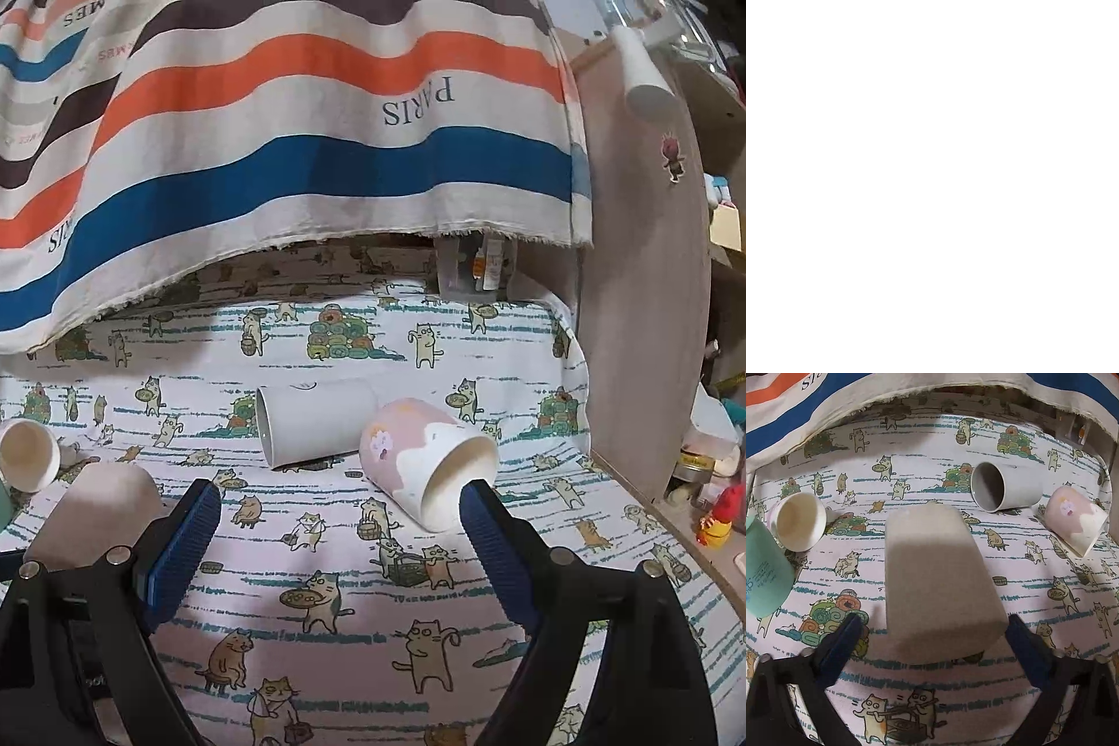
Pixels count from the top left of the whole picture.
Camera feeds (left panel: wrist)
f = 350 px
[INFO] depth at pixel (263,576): 19 cm
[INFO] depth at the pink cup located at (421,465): 23 cm
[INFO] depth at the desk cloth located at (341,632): 16 cm
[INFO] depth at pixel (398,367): 40 cm
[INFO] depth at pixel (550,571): 6 cm
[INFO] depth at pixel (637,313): 29 cm
